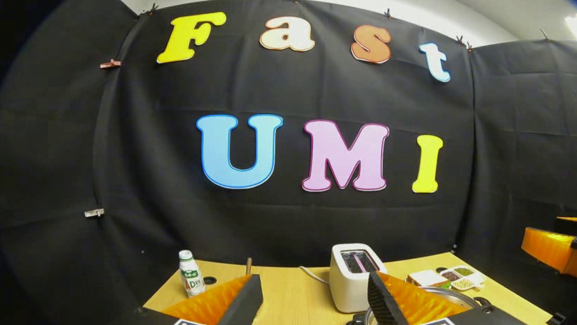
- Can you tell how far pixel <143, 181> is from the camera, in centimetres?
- 79.1 centimetres
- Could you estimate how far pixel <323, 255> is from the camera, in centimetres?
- 91.5 centimetres
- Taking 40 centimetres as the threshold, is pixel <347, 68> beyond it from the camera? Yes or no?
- yes
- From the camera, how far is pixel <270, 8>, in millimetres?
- 818 millimetres
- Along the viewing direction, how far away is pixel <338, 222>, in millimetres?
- 907 millimetres
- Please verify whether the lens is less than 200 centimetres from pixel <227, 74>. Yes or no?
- yes
